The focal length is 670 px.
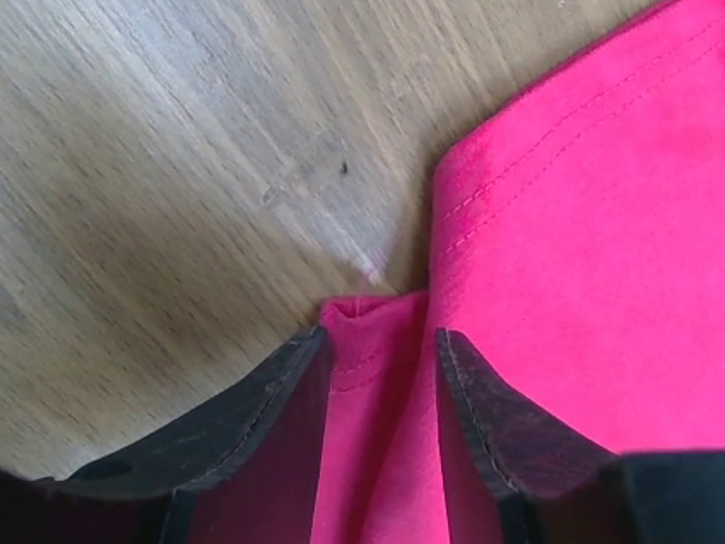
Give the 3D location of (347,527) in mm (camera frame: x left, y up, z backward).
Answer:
(4, -66, -172)

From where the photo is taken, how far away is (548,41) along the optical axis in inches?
6.69

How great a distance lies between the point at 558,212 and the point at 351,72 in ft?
0.217

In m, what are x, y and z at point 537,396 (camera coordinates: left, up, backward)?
(-0.027, -0.019, -0.100)

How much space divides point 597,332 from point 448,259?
0.061m

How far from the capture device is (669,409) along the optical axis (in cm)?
21.4

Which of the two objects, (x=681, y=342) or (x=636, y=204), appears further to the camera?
(x=681, y=342)

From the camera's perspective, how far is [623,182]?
184 mm

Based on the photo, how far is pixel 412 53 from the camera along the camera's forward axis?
157 millimetres

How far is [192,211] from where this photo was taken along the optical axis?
14.6 centimetres

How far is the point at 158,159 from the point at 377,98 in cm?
5.1

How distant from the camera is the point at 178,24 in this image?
0.450 feet

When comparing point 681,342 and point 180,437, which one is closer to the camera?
point 180,437

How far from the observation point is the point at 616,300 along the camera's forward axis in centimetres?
19.4

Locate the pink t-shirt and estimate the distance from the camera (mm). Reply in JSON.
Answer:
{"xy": [710, 230], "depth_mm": 203}

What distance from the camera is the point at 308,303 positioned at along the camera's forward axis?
161mm

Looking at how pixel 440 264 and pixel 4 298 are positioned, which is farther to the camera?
pixel 440 264

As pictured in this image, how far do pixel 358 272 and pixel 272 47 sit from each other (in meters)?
0.055
